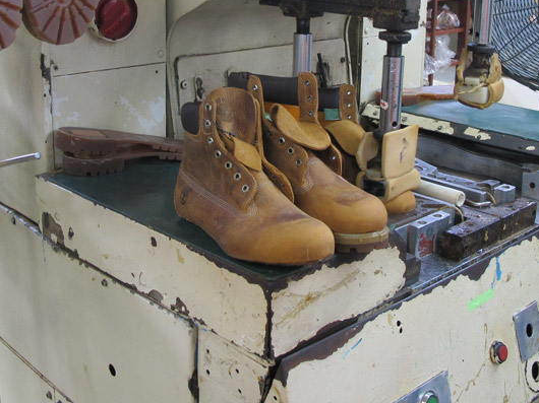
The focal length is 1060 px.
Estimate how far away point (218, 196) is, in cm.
132.6
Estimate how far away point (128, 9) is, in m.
1.638
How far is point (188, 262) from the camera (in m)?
1.315
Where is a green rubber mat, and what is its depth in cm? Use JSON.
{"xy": [527, 125], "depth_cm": 181.9}
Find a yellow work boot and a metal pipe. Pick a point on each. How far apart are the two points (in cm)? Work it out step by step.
Yellow work boot: pixel (317, 169), depth ≈ 137.1 cm
Metal pipe: pixel (393, 49), depth ≈ 146.2 cm
Difference across the image ≈ 19.5 cm
Depth difference = 146.2 − 137.1 = 9.1 cm
Total distance = √(difference across the image² + depth difference²) = √(19.5² + 9.1²) = 21.5 cm
